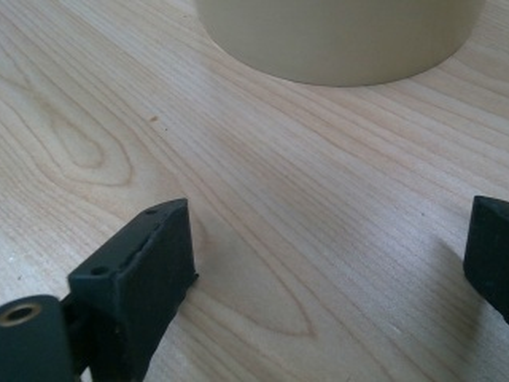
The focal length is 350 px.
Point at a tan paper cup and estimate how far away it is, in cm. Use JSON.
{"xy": [339, 43], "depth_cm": 12.0}
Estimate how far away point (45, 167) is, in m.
0.118
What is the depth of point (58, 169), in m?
0.118
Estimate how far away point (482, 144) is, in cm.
12.3
